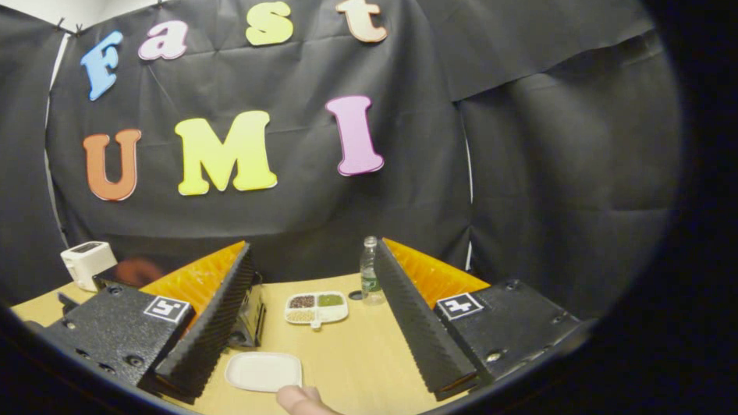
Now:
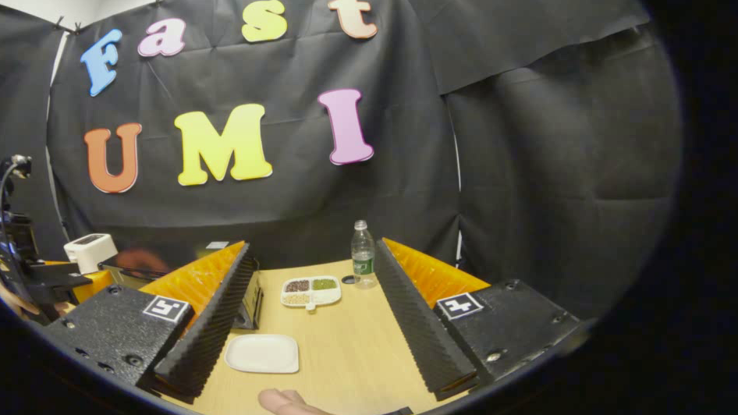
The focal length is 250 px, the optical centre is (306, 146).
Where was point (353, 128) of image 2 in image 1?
[362, 137]
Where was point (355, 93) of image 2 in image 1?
[364, 100]
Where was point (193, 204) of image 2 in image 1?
[194, 215]
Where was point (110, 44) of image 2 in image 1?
[110, 47]
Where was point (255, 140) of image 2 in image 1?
[259, 148]
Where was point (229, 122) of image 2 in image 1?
[232, 130]
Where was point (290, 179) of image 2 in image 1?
[296, 189]
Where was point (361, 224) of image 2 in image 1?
[371, 240]
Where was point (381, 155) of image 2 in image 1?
[391, 165]
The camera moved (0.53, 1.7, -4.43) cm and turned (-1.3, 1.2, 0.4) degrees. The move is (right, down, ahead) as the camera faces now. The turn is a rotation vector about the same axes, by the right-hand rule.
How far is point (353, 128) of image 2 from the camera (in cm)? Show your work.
Same point in image 1: (362, 137)
Lens distortion: small
Without the rotation = (362, 137) rotated by (1.3, -1.2, -0.4) degrees = (357, 131)
Disparity in x = 357 - 353 = 4 px, too small to triangulate
Depth by eye ≈ 91.2 cm
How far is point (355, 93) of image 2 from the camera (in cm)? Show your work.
Same point in image 1: (364, 100)
Lens distortion: too large to triangulate
Depth by eye ≈ 93.2 cm
